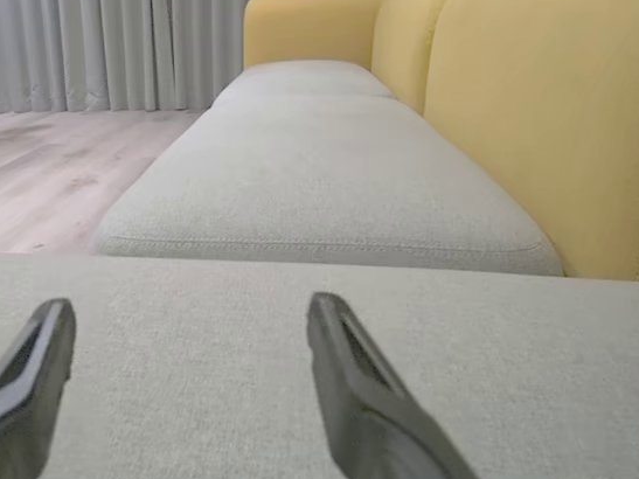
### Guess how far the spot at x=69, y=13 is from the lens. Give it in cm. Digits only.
353

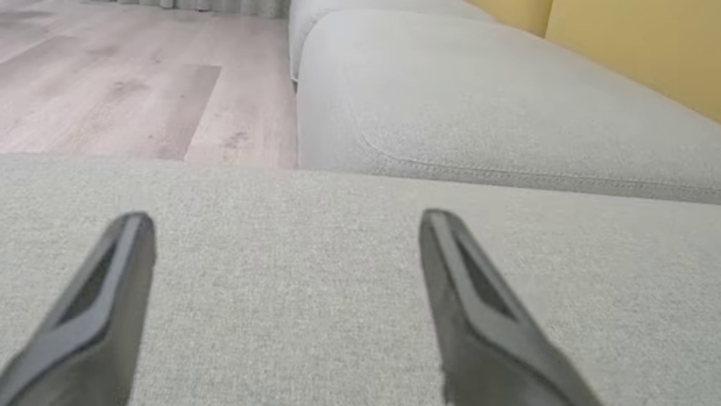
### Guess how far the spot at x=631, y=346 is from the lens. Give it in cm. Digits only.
33

